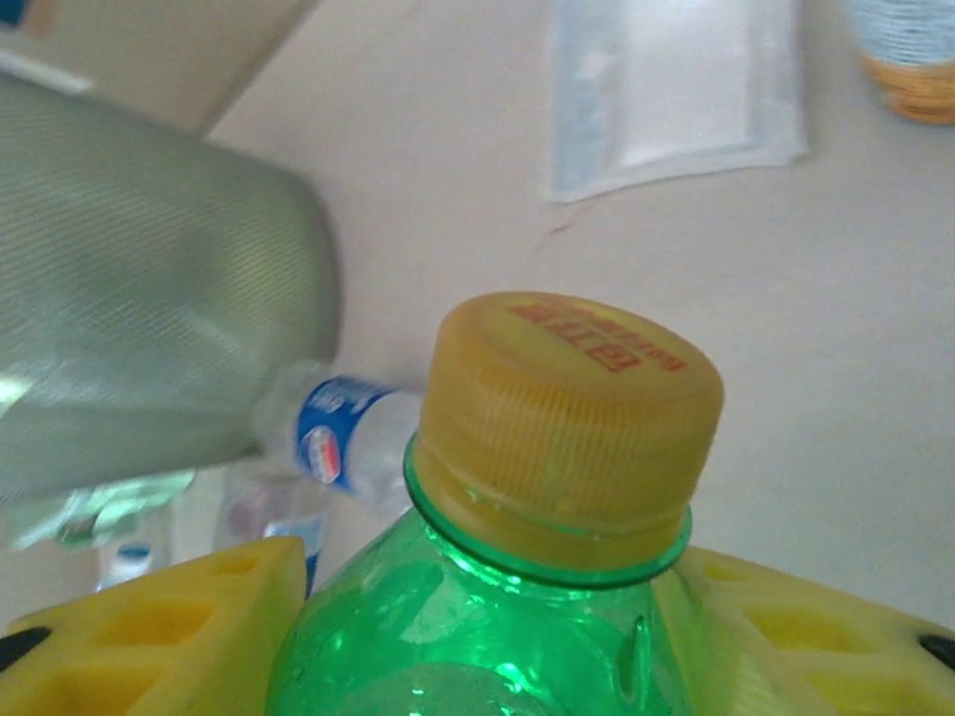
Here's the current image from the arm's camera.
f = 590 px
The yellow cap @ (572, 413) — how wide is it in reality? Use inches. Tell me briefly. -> To fit around the yellow cap @ (572, 413), the fingers should spread 1.4 inches.
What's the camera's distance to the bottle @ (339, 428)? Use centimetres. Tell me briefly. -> The camera sees the bottle @ (339, 428) at a depth of 27.3 centimetres.
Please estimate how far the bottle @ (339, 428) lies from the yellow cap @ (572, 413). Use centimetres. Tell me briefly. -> The distance from the bottle @ (339, 428) to the yellow cap @ (572, 413) is 22.5 centimetres.
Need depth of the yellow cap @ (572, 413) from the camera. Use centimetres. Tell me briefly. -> In camera coordinates, the yellow cap @ (572, 413) has a depth of 6.2 centimetres.
